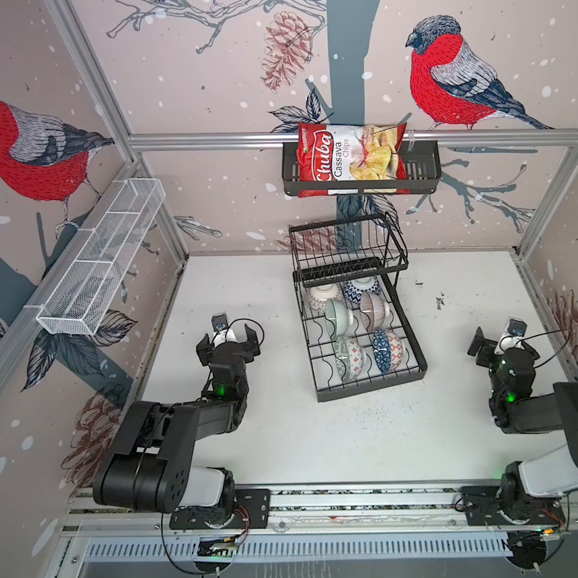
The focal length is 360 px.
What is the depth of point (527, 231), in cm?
120.8
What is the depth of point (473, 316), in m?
1.068
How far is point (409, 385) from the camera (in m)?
0.920
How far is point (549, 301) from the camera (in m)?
1.139
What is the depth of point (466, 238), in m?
1.238
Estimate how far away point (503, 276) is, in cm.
117.5
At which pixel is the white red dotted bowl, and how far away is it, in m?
(322, 295), 1.033 m
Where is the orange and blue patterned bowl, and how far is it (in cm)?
(355, 288), 104.8 cm
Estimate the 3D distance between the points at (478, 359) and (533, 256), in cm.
59.1
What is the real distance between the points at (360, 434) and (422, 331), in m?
0.353
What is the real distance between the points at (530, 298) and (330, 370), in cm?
67.1
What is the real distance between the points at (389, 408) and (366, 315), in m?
0.271
